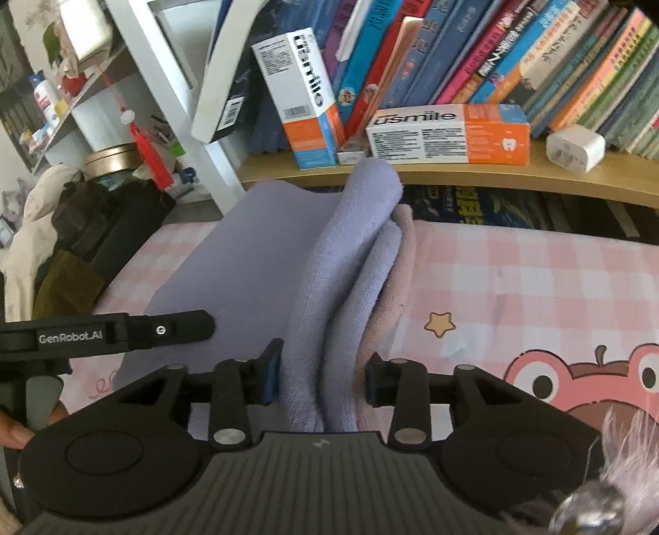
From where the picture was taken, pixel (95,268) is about 14.8 inches away.
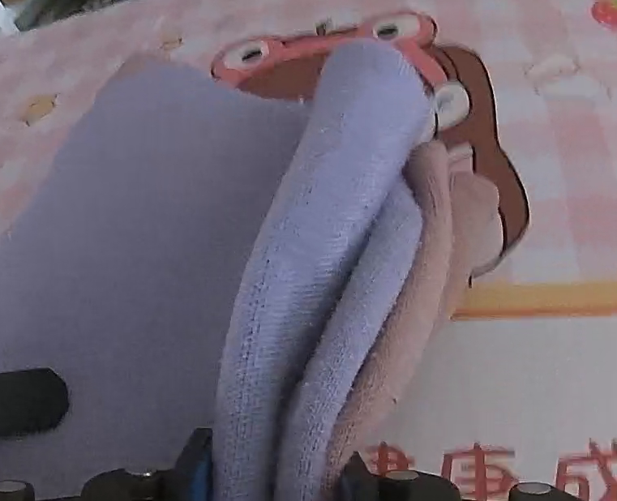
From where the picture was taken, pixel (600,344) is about 7.7 inches away.
